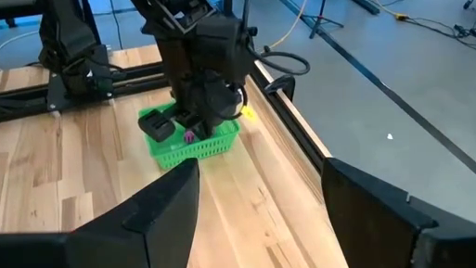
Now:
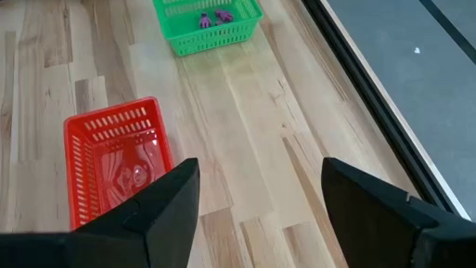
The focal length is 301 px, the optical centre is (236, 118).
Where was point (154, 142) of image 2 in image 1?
hidden
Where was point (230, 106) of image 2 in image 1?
[214, 216]
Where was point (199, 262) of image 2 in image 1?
out of view
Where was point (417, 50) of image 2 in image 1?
[389, 136]
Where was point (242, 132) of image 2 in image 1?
[227, 243]
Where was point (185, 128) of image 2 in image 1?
hidden
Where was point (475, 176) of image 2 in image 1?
hidden
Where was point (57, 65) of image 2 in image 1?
[46, 184]
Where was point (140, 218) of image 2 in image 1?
on the gripper
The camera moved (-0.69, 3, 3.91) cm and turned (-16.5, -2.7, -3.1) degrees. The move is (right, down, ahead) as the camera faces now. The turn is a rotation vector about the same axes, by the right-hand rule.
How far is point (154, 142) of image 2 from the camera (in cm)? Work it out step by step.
Match in image 1: hidden, so can't triangulate
Depth ≈ 40.8 cm
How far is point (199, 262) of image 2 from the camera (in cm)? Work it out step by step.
Match in image 1: out of view, so can't triangulate
Depth ≈ 33.8 cm
